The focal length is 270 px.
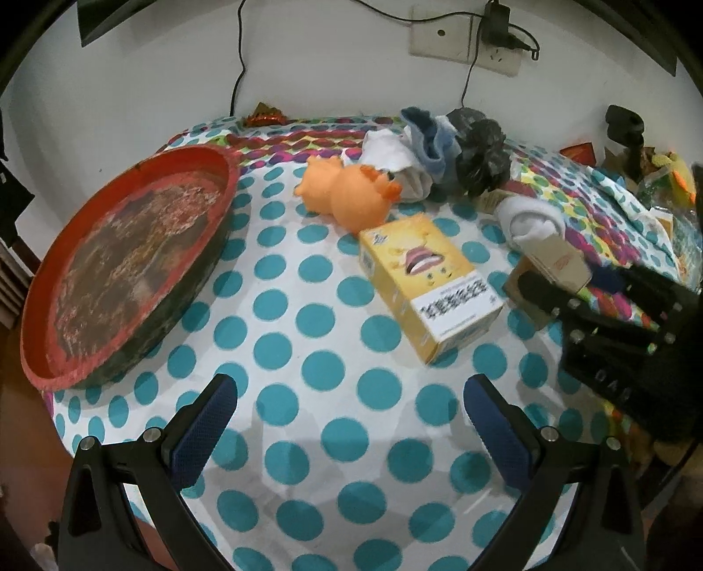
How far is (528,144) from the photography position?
338 millimetres

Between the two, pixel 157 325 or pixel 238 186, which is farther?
pixel 238 186

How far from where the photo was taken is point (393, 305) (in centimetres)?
16.2

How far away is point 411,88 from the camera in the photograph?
1.034ft

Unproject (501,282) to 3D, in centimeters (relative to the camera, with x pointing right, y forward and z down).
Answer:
(11.4, 18.1, -1.2)

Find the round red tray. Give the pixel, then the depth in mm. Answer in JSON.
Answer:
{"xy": [189, 152], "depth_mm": 265}

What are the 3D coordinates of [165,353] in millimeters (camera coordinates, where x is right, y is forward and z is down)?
(-130, 155, 39)

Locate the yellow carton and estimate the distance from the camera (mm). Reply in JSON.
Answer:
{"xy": [431, 286], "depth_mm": 143}

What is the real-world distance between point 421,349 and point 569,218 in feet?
0.860

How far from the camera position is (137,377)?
0.472 ft

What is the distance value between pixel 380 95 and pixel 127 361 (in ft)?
1.491

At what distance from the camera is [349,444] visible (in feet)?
0.416

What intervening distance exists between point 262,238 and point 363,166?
10.0 centimetres

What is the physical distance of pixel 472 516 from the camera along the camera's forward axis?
0.098 meters

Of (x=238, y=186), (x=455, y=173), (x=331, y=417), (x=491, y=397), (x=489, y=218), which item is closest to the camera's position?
(x=491, y=397)

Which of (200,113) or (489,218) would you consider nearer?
(489,218)

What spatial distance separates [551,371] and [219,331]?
225 millimetres

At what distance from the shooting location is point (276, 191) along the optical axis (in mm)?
247

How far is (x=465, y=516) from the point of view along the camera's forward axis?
9.9cm
